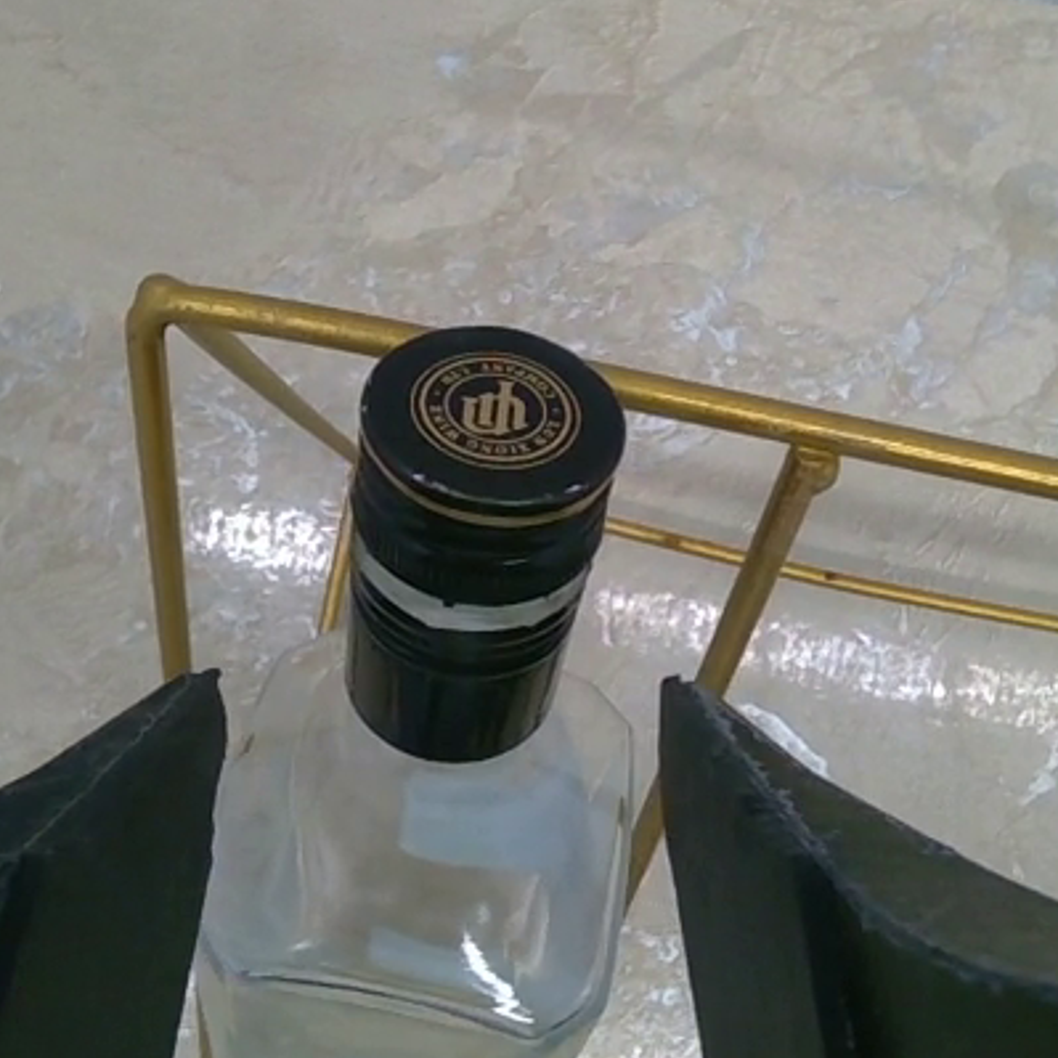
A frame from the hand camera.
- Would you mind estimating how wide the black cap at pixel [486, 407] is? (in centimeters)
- ~2.5 cm
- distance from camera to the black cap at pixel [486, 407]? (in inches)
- ~4.7 in
